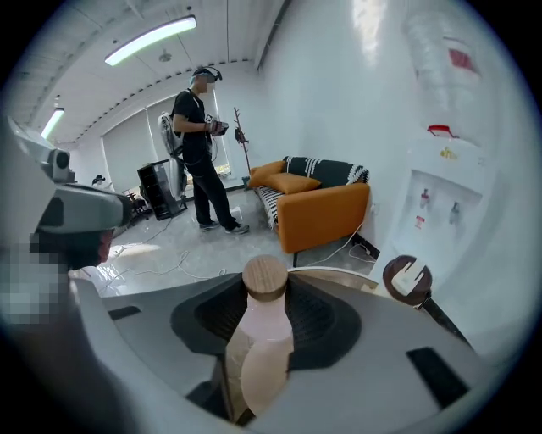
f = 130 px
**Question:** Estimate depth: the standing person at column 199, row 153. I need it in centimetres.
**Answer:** Approximately 97.2 cm.

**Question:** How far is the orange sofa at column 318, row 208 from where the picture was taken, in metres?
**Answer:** Approximately 0.728 m.

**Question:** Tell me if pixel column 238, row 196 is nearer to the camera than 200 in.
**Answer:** Yep.

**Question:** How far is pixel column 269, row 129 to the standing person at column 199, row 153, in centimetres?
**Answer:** Approximately 212.4 cm.

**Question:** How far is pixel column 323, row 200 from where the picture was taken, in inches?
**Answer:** Approximately 28.1 in.

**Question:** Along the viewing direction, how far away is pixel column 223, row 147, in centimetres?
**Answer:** Approximately 263.8 cm.

